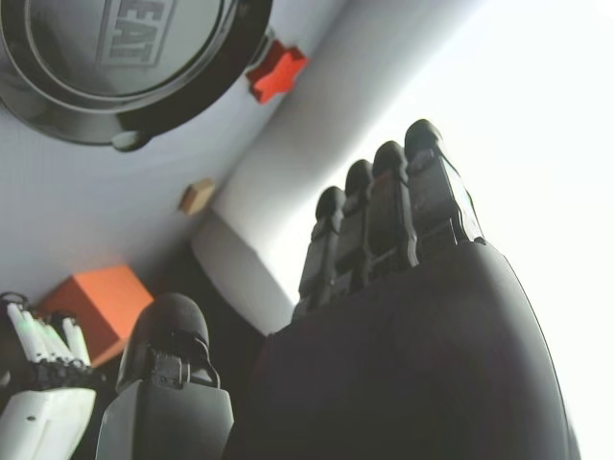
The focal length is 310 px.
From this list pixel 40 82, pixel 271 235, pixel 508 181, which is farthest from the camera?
pixel 271 235

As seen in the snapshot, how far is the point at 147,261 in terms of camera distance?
516mm

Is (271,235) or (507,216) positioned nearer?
(507,216)

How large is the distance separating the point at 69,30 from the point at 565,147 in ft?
1.31

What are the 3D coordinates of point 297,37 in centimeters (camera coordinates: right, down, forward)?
(-2.7, -18.7, 28.4)

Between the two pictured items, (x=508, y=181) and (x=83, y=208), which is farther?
(x=508, y=181)

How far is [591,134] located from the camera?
0.989 feet

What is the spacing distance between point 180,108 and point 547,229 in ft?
1.29

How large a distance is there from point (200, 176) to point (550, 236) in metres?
0.42

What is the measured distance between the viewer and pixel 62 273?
35.6cm

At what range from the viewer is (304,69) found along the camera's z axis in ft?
1.13

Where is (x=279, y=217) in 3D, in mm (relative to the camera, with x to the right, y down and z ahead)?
(-72, -41, 468)

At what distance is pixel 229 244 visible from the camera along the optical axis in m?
0.53

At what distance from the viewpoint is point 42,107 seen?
16.0 cm

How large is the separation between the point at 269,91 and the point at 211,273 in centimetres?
38.8

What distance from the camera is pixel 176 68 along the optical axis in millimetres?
214

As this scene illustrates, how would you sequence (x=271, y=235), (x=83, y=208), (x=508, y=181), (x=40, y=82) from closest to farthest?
(x=40, y=82) → (x=83, y=208) → (x=508, y=181) → (x=271, y=235)

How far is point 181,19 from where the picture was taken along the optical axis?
7.22 inches

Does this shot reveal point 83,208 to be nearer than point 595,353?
Yes

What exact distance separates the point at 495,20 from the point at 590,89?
0.11 m

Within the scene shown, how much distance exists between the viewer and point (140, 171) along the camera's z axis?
296 mm

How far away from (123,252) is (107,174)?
19.1 centimetres

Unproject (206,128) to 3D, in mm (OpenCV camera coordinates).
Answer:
(-120, -114, 312)
